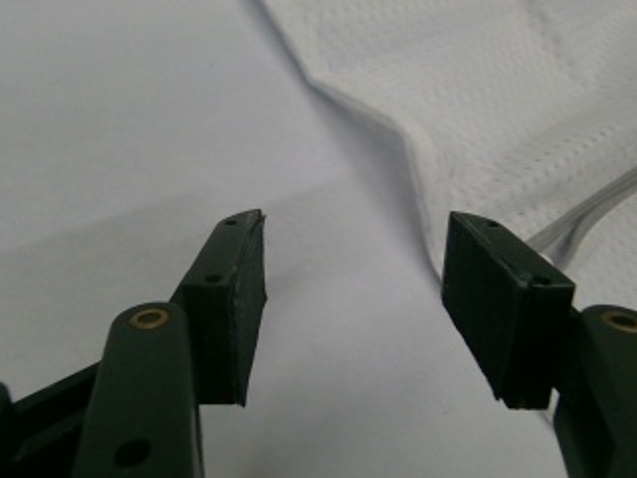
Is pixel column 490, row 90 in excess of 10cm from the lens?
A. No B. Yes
B
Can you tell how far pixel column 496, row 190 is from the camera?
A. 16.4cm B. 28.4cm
A
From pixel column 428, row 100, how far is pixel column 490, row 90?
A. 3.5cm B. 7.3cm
A
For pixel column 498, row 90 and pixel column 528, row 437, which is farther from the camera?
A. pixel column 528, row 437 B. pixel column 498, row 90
B
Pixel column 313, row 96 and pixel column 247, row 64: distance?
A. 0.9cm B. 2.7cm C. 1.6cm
B
